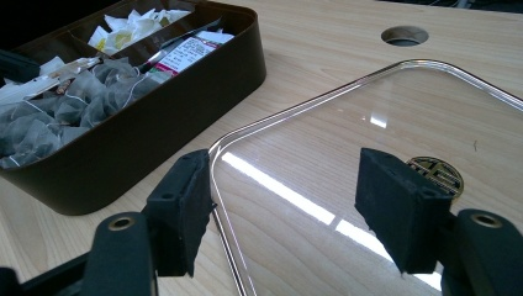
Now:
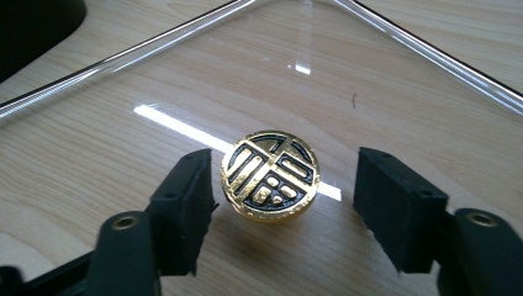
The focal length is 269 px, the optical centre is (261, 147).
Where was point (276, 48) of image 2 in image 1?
[409, 105]
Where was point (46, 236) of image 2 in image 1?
[273, 204]
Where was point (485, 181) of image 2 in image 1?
out of view
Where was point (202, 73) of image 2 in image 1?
[356, 118]
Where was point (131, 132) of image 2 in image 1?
[313, 152]
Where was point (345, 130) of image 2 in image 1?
[469, 165]
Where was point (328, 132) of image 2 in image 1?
[455, 165]
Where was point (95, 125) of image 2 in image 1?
[289, 145]
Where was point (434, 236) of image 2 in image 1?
on the gripper
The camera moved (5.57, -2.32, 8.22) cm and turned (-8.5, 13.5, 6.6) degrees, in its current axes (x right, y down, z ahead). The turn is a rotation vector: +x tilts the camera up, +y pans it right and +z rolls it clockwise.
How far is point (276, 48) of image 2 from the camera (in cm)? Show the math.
Match in image 1: (409, 105)
Lens distortion: small
With the camera's turn undone = (409, 105) rotated by (8.5, -13.5, -6.6) degrees = (331, 56)
Shift in x = 331 - 276 = 55 px
Pixels from centre = 331 - 261 = 70 px
Depth = (focal length * move right - pixels from centre * move ahead) / shift = (269 * 5.57 - 70 * 8.22) / 55 = (1498.33 - 575.4) / 55 = 922.93 / 55 = 16.8 cm
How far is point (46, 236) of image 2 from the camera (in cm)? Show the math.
Match in image 1: (273, 204)
Lens distortion: small
With the camera's turn undone = (273, 204) rotated by (8.5, -13.5, -6.6) degrees = (214, 166)
Shift in x = 214 - 46 = 168 px
Pixels from centre = 214 - 261 = -47 px
Depth = (focal length * move right - pixels from centre * move ahead) / shift = (269 * 5.57 - (-47) * 8.22) / 168 = (1498.33 - (-386.34)) / 168 = 1884.67 / 168 = 11.2 cm
